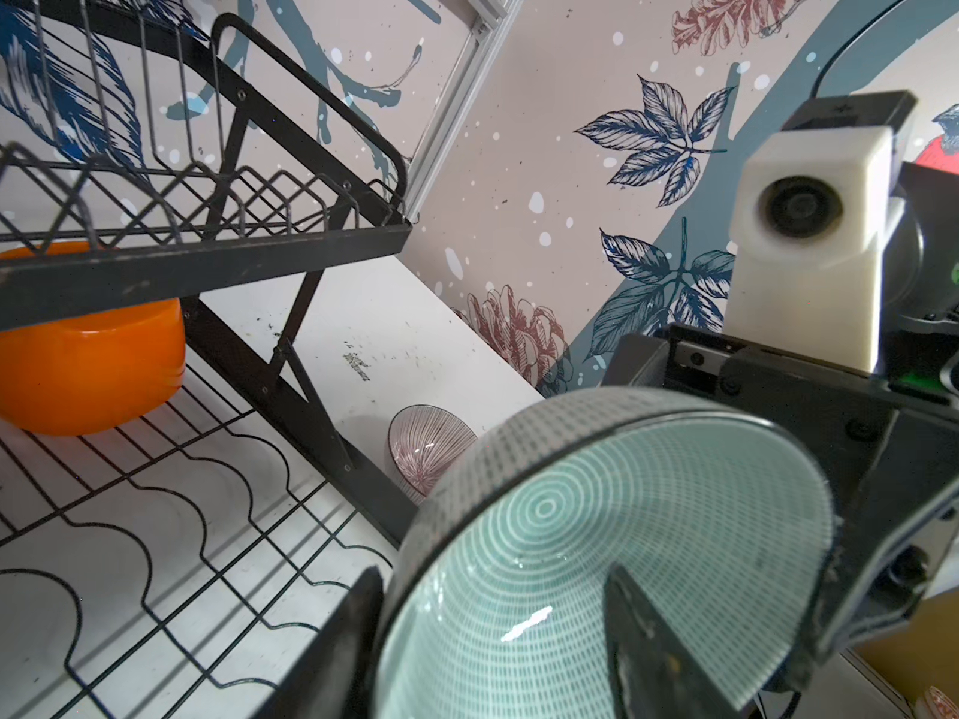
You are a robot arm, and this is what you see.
(1) How far does the orange bowl located at 75,366 sit from the gripper fingertips?
[a] 21.4 cm [b] 30.2 cm
Solution: b
(2) Lateral offset, tool tip to the striped bowl located at 429,450?
[a] left: 6.6 cm [b] right: 6.6 cm
Solution: a
(3) Is the gripper more to the left than the green bowl located at 573,516 is?
[a] No [b] Yes
Solution: b
(4) In the approach direction, what's the distance between the fingertips and the green bowl located at 573,516?
[a] 9.1 cm [b] 19.4 cm [c] 4.2 cm [d] 2.0 cm
Solution: d
(5) Along the line the hand is pointing, how far ahead of the fingertips does the striped bowl located at 429,450 lie?
[a] 127.5 cm [b] 29.7 cm [c] 61.5 cm [d] 14.3 cm
Solution: b
